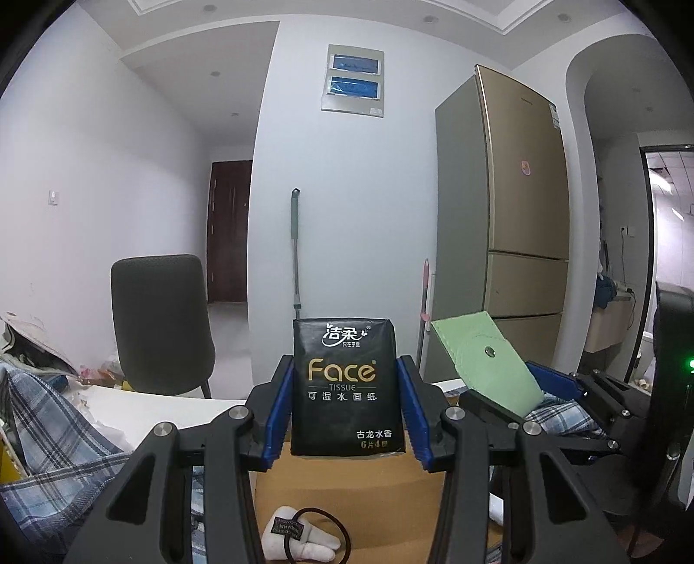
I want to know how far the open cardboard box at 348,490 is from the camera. About 187 mm
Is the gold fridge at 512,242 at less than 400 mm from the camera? No
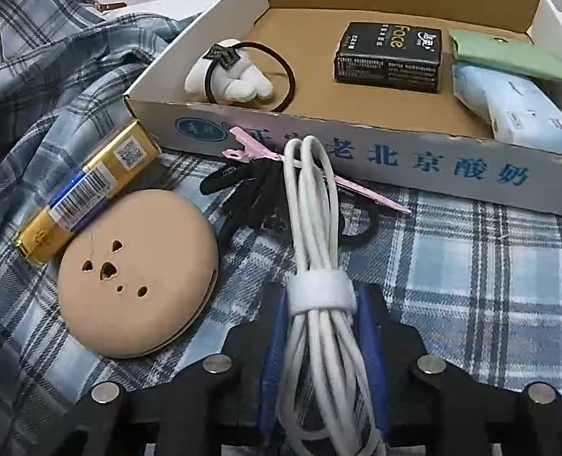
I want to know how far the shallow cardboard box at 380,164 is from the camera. About 154 mm
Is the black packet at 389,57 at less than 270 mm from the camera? Yes
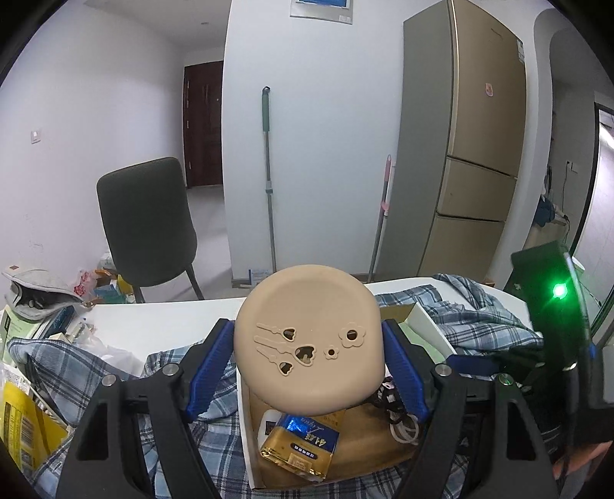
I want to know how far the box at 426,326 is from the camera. About 278 mm
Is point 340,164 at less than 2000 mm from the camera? Yes
